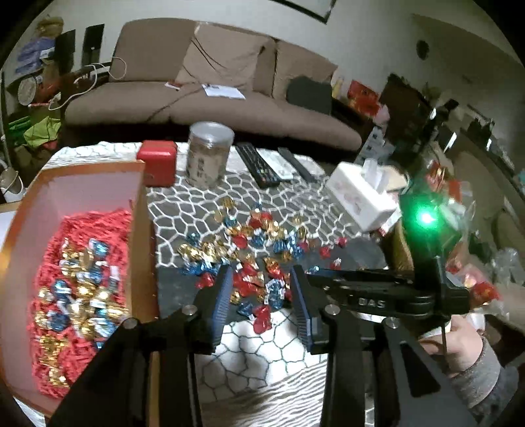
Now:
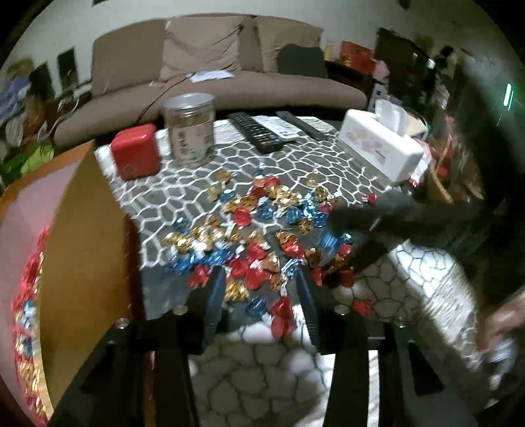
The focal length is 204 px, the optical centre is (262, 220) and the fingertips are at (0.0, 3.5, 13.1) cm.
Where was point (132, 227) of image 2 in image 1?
[153, 232]
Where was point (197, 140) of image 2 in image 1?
[213, 168]
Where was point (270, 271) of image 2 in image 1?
[257, 285]
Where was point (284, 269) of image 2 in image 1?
[268, 285]
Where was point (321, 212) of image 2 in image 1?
[300, 247]
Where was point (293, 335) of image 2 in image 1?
[268, 333]
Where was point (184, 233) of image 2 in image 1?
[195, 245]
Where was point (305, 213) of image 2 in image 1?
[288, 246]
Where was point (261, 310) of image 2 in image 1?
[248, 312]
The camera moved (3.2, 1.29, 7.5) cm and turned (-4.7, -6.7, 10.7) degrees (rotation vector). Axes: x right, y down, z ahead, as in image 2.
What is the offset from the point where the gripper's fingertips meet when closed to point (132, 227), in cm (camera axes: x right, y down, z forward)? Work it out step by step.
In image 1: (153, 232)
Lens distortion: too large to triangulate
Depth ~ 19.9 cm
Right of the camera ~ -14.9 cm
Down from the camera ~ 0.8 cm
From the fingertips = (right, down, depth) - fingertips = (-14.9, 0.8, 19.9) - (0.0, 3.5, 13.1) = (-14.9, -2.7, 6.8) cm
Would closing now pinch that exact spot? no
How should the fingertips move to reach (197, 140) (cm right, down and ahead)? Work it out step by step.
In image 1: (213, 168)
Lens distortion: too large to triangulate
Depth ~ 28.8 cm
Right of the camera ~ -10.1 cm
Down from the camera ~ -12.4 cm
From the fingertips = (right, down, depth) - fingertips = (-10.1, -12.4, 28.8) - (0.0, 3.5, 13.1) = (-10.1, -15.9, 15.7) cm
Would closing now pinch that exact spot? no
